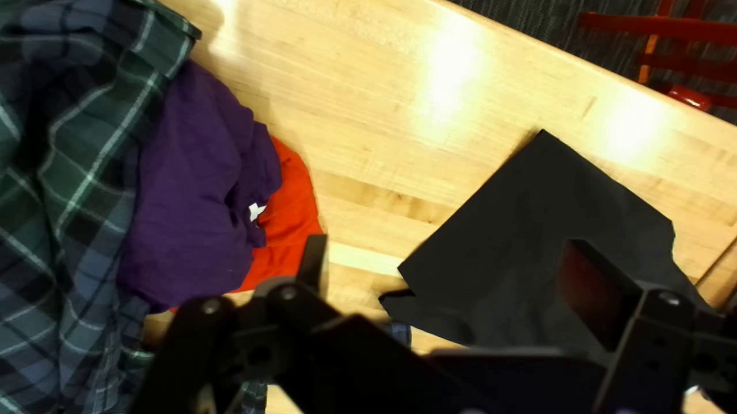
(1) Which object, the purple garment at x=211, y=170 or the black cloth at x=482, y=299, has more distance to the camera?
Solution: black cloth
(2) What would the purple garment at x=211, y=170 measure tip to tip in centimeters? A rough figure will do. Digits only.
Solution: 20
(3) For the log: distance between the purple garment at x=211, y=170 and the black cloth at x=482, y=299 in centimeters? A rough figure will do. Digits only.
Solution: 33
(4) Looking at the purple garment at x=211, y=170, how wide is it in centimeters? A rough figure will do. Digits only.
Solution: 9
